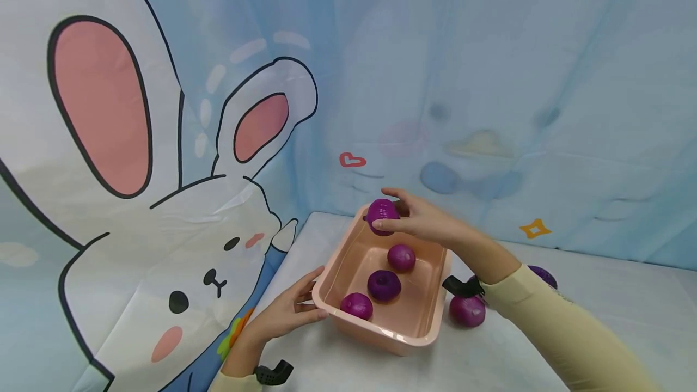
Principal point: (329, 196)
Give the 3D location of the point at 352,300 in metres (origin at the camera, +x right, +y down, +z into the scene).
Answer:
(0.051, 0.260, 0.599)

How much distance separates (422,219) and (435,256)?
42.2cm

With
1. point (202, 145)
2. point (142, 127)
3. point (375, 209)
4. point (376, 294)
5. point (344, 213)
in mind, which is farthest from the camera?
point (344, 213)

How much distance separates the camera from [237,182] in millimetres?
518

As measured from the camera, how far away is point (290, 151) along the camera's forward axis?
2.226 ft

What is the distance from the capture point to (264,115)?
0.551 m

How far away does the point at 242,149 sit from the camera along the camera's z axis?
52.5cm

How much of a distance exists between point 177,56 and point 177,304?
1.368 ft

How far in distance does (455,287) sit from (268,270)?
474mm

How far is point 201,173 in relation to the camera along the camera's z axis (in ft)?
1.417

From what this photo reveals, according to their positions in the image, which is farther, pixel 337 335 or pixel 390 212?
pixel 337 335

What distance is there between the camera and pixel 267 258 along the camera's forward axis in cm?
72.2

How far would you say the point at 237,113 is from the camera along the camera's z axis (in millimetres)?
506

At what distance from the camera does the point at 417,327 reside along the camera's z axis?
60.0 cm

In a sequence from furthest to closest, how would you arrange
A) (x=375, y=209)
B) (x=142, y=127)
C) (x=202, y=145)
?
1. (x=375, y=209)
2. (x=202, y=145)
3. (x=142, y=127)

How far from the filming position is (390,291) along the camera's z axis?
2.034 feet

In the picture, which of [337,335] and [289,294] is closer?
[289,294]

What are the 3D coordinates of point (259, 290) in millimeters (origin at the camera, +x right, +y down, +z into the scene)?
(-179, 268, 681)

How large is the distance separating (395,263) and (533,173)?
0.370 metres

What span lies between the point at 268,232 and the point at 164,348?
33.3 centimetres

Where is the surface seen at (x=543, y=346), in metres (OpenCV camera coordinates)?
(0.271, 0.212, 0.339)

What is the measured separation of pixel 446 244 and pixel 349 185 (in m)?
0.415

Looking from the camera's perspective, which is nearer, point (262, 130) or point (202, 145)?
point (202, 145)
